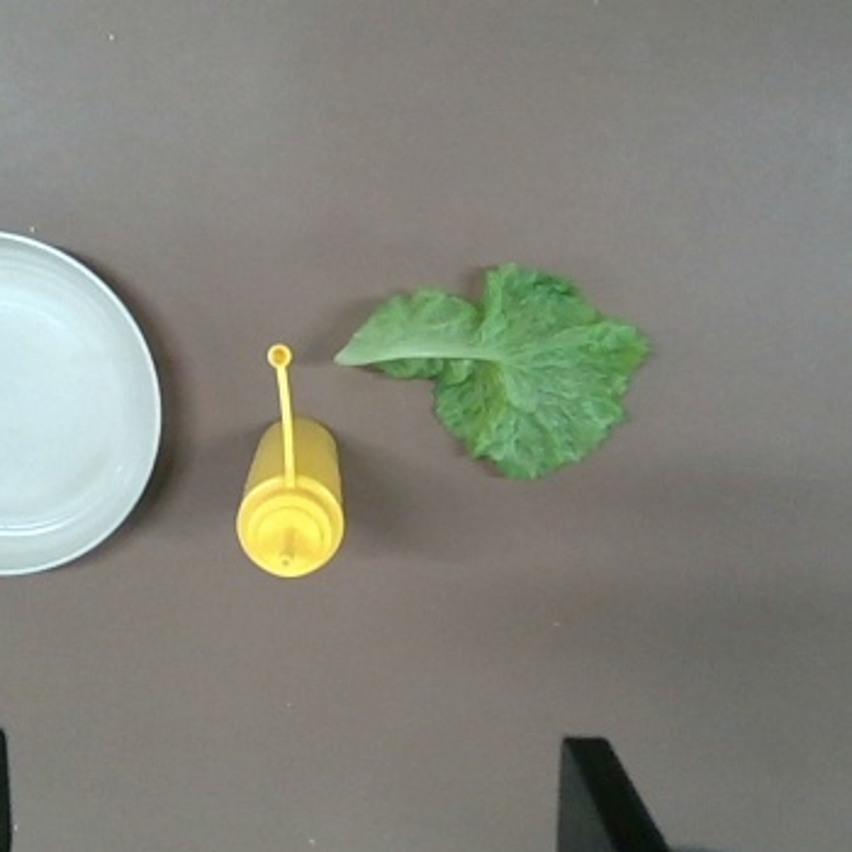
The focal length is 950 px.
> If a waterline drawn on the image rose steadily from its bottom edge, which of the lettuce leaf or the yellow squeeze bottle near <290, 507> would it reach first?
the yellow squeeze bottle
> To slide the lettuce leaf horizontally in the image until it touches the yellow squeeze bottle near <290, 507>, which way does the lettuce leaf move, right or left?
left
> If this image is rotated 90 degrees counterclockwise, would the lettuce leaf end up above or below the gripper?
above
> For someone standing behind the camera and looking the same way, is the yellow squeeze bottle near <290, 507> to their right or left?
left
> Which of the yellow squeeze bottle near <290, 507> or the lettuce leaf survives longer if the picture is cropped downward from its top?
the yellow squeeze bottle
